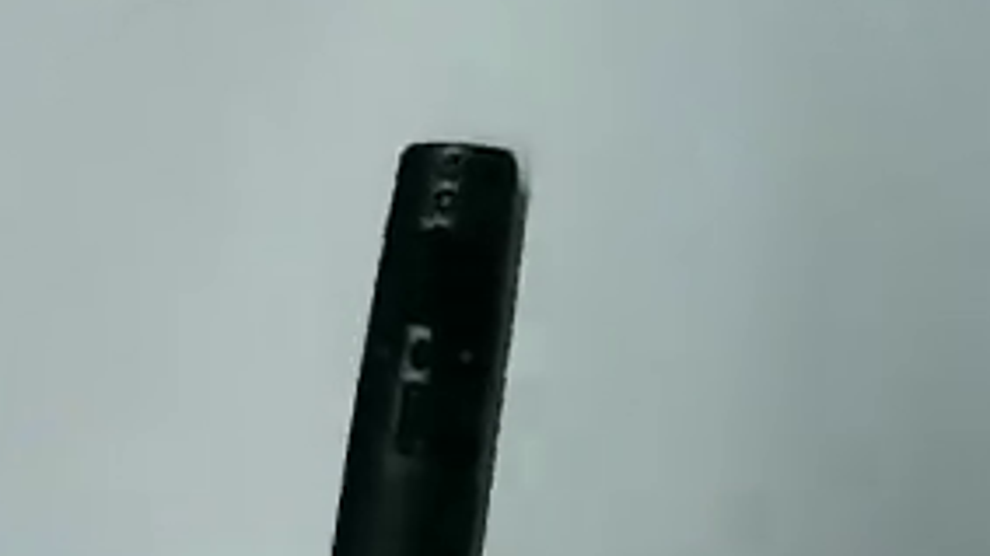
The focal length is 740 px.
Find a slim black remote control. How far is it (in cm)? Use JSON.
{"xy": [428, 386], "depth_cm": 20.9}
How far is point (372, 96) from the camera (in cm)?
25.6
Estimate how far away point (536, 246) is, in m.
0.232
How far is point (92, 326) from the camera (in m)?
0.239
